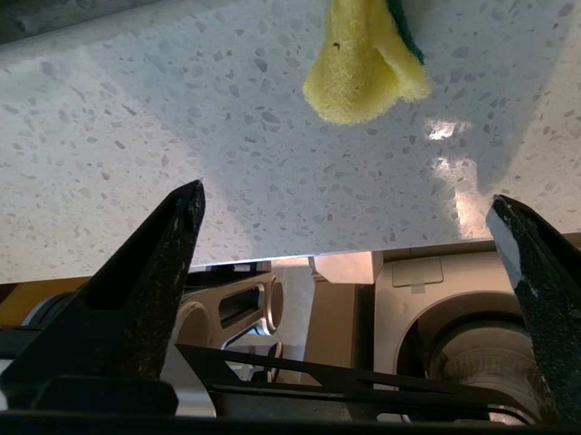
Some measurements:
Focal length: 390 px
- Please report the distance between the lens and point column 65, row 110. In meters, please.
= 0.148
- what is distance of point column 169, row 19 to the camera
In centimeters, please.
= 12.3
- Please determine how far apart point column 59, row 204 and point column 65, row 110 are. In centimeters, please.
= 5.0
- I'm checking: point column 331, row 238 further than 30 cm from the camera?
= no
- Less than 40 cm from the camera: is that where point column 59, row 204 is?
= yes
